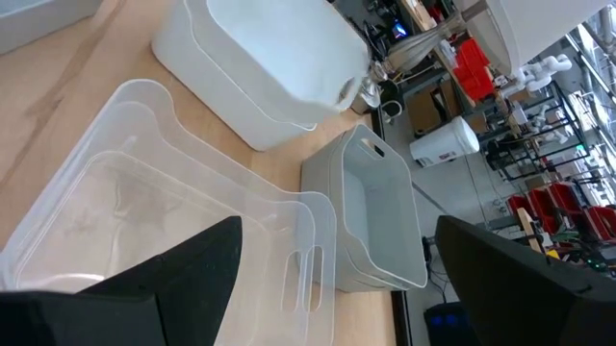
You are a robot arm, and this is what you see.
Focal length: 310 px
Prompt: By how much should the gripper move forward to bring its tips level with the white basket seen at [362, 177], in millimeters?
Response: The along-axis distance from the fingertips to the white basket seen at [362, 177] works out to 377 millimeters.

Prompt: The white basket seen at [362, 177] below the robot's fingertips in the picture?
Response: No.

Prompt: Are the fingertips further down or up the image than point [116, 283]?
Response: The fingertips are further up in the image.

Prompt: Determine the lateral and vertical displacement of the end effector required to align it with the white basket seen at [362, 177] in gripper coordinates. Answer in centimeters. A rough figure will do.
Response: In the gripper frame, pointing the fingers straight at the white basket seen at [362, 177] calls for a shift of 7 centimeters to the right and 13 centimeters down.

